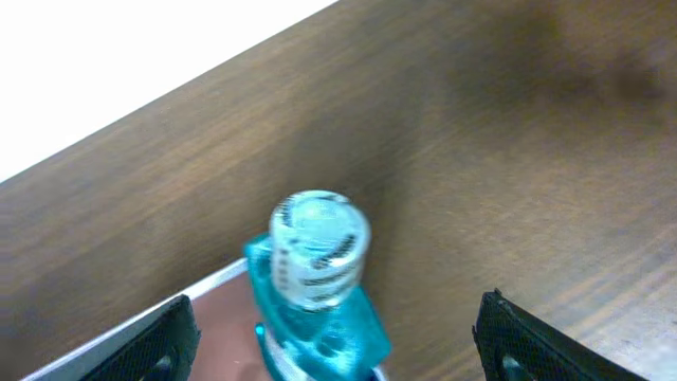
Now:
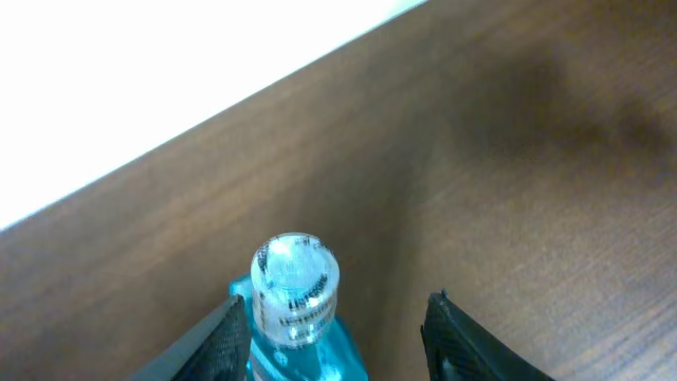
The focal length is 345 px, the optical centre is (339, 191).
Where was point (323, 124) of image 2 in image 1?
[314, 79]
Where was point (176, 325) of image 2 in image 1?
[167, 272]
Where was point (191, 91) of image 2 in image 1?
[181, 45]
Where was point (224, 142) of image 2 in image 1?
[215, 98]
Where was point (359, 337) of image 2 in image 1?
hidden
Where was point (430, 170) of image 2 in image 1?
[419, 123]
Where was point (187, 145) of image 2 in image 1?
[178, 101]
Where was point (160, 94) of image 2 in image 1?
[149, 47]
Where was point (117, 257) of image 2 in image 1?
[110, 209]
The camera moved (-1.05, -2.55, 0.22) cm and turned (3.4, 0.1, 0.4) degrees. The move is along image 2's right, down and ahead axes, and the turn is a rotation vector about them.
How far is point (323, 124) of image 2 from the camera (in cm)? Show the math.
Same point in image 1: (314, 79)
Lens distortion: small
Corrected for the turn = (314, 79) rotated by (-3.4, -0.1, -0.4) degrees = (313, 101)
Shift in y = 101 - 124 = -23 px
Pixels from centre = 101 - 191 = -90 px
Depth = (focal length * move down - pixels from centre * move ahead) / shift = (345 * (-2.55) - (-90) * 0.22) / (-23) = (-879.75 - (-19.8)) / (-23) = -859.95 / (-23) = 37.4 cm
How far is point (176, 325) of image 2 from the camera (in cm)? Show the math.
Same point in image 1: (167, 272)
Lens distortion: small
Corrected for the turn = (167, 272) rotated by (-3.4, -0.1, -0.4) degrees = (164, 295)
Shift in y = 295 - 325 = -30 px
Pixels from centre = 295 - 191 = 104 px
Depth = (focal length * move down - pixels from centre * move ahead) / shift = (345 * (-2.55) - 104 * 0.22) / (-30) = (-879.75 - 22.88) / (-30) = -902.63 / (-30) = 30.1 cm
